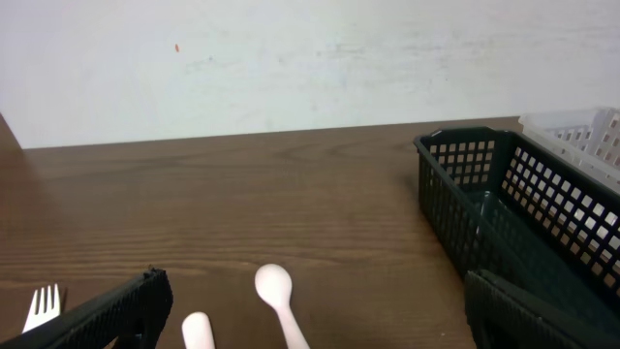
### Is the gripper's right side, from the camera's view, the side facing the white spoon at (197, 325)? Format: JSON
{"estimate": "no"}

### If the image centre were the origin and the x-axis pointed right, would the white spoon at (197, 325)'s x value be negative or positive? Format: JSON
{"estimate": "negative"}

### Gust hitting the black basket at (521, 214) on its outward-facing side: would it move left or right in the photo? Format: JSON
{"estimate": "left"}

